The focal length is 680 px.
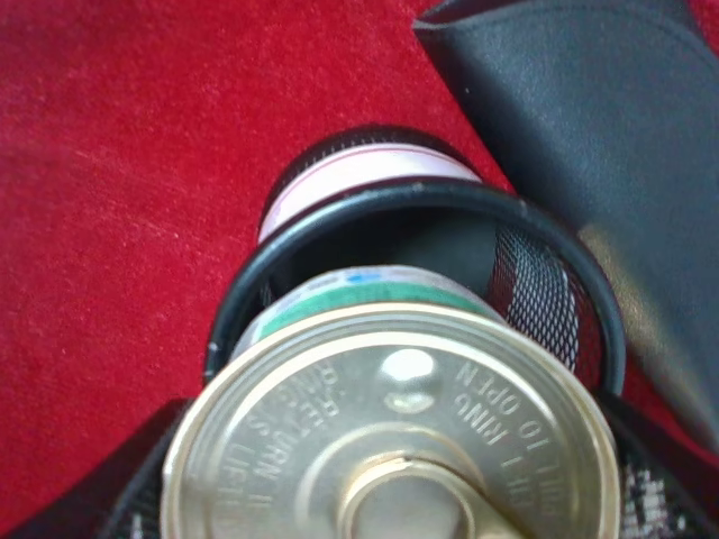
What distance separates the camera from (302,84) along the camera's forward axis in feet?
0.719

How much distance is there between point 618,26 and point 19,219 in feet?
0.635

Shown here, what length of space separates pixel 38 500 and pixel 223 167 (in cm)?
15.1

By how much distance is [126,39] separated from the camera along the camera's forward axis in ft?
0.692

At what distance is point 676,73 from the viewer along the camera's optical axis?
0.198 m

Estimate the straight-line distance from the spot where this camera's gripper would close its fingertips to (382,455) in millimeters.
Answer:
20

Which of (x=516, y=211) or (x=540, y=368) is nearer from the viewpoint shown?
(x=540, y=368)

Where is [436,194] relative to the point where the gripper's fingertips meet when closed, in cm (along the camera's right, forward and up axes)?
(1.2, 1.4, 4.5)

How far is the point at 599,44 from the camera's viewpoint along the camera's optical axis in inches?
7.45

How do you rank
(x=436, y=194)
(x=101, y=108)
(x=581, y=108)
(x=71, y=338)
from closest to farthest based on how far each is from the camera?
(x=436, y=194) < (x=581, y=108) < (x=101, y=108) < (x=71, y=338)

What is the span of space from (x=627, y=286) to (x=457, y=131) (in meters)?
0.073

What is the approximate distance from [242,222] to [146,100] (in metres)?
0.049

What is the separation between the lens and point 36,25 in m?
0.207

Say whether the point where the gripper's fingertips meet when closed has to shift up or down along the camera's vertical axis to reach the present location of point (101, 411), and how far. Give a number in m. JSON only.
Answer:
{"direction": "down", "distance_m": 0.022}

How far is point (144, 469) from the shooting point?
9.2 centimetres

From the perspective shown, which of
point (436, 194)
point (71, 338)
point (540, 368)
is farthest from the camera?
point (71, 338)

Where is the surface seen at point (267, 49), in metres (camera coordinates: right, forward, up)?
(-0.029, 0.215, 0.069)

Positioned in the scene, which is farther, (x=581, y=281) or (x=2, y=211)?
(x=2, y=211)

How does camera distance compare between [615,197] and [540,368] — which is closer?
[540,368]

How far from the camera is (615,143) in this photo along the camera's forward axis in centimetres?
19.7

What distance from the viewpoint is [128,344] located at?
0.807ft

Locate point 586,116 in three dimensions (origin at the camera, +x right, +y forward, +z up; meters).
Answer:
(0.063, 0.193, 0.043)

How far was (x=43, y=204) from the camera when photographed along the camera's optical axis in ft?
0.742

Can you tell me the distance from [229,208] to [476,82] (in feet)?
0.301

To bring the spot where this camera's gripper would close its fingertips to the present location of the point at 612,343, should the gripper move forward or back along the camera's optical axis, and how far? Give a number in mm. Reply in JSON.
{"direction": "forward", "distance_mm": 27}

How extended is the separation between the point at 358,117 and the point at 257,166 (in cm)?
3.7

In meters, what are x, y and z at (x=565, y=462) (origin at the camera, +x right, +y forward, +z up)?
(0.030, 0.101, -0.028)
